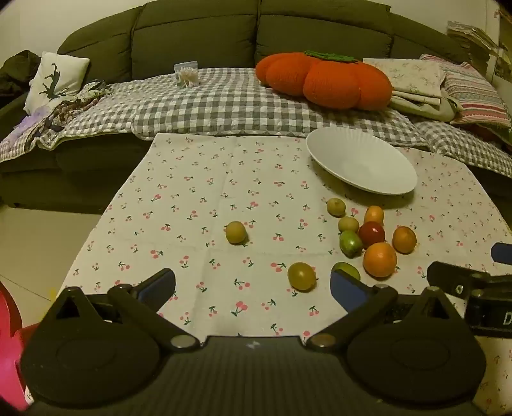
Which is the more compact object in reality, the orange pumpkin cushion located at (340, 85) or the yellow-green fruit located at (235, 230)? Format: JSON
Answer: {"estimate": "yellow-green fruit"}
Destination is the yellow-green fruit located at (235, 230). Moving the plate located at (358, 158) there: closer to the camera or farther from the camera? Format: JSON
Answer: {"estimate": "closer"}
Imagine someone sliding the cherry-print cloth located at (168, 217) over to the plate located at (358, 158). Right or left, in the image? Format: JSON
Answer: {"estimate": "right"}
